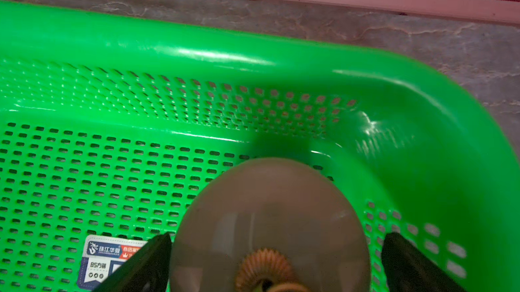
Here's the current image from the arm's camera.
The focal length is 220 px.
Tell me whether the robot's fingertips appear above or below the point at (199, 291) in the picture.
above

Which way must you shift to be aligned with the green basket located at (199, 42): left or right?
left

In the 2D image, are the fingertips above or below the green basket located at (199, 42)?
below

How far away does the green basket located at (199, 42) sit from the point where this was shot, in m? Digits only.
0.089

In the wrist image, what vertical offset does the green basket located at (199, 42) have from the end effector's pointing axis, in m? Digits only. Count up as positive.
0.074

